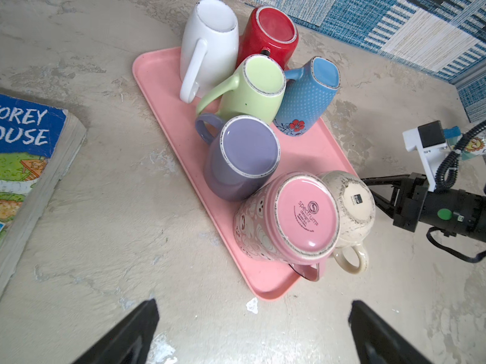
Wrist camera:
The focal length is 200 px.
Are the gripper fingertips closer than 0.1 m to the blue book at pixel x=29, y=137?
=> Nope.
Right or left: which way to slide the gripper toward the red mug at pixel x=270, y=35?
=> Confirmed: right.
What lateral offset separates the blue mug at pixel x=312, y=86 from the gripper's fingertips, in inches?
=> 3.4 in right, roughly.
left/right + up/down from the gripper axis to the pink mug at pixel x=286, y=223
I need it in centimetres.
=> Move 3.2 cm right and 3.1 cm down.
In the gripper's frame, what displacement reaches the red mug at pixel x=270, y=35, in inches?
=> Move 1.1 in right, 4.9 in up and 11.2 in forward.
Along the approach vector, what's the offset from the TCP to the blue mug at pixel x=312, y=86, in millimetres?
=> Around 241 mm forward.
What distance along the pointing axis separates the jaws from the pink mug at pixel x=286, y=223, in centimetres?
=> Roughly 8.6 cm ahead of the tips.
